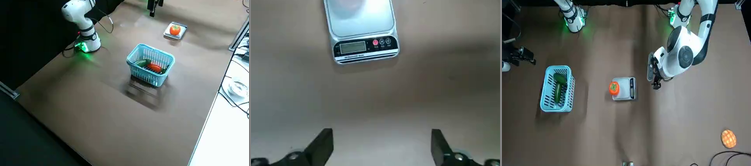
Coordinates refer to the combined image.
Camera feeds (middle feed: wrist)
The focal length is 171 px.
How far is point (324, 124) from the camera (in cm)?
36.8
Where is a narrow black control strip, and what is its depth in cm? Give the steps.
Pixel: (366, 48)
Edge pixels: (333, 50), (396, 41)
Apparent size = sqrt((396 - 333)^2 + (50 - 41)^2) = 64 px
Real size: about 13.9 cm
Distance from the camera = focal length * real size / apparent size = 171 * 13.9 / 64 = 37.1 cm
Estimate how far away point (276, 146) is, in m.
0.35
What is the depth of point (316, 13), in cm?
38.4
